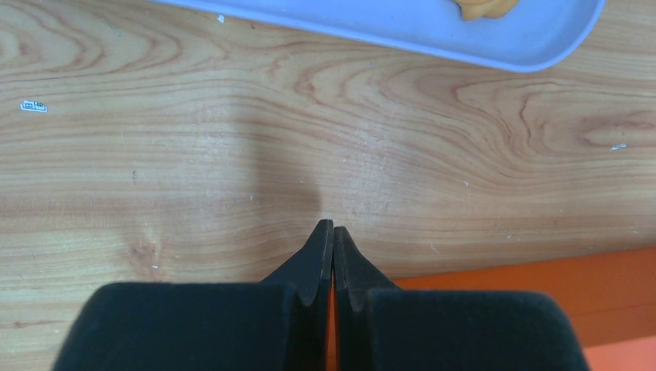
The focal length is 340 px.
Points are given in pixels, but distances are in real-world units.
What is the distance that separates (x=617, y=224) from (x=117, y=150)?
0.285 metres

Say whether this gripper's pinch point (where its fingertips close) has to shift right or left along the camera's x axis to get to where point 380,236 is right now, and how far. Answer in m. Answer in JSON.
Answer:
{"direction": "right", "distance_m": 0.026}

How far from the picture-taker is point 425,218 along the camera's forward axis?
18.2cm

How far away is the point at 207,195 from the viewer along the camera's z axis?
6.18 inches

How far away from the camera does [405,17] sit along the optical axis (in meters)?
0.145

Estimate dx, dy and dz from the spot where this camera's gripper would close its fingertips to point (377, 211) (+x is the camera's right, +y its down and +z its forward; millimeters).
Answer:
(23, -7, 26)

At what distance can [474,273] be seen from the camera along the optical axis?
19.8cm

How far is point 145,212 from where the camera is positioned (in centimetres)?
15.4

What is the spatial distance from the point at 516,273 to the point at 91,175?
0.229 metres

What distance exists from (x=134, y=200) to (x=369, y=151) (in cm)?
11.2

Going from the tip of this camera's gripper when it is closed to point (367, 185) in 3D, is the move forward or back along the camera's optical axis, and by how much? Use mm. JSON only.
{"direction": "forward", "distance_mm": 21}

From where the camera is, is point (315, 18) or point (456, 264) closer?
point (315, 18)

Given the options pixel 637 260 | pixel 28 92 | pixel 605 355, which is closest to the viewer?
pixel 28 92

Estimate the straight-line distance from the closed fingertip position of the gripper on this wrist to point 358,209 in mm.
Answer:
29

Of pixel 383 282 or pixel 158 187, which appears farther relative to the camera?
pixel 158 187

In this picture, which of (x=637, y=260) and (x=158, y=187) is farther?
(x=637, y=260)

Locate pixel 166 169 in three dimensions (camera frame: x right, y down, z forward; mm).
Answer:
(-75, -9, 150)

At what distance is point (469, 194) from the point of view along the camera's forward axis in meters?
0.183

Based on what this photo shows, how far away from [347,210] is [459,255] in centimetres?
7.5

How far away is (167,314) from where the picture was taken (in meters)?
0.032

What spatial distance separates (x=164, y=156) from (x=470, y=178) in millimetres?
153

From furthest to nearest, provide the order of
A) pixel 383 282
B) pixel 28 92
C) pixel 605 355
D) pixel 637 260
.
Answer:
pixel 637 260 > pixel 605 355 > pixel 28 92 > pixel 383 282

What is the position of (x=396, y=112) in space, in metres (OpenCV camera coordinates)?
(0.030, -0.037, 0.160)

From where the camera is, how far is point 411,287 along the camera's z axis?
7.67 inches

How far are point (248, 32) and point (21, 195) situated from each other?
0.120 m

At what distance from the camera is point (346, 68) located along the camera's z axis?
15.0 centimetres

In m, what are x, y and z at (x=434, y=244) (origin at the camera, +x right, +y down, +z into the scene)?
(0.057, 0.032, 0.189)
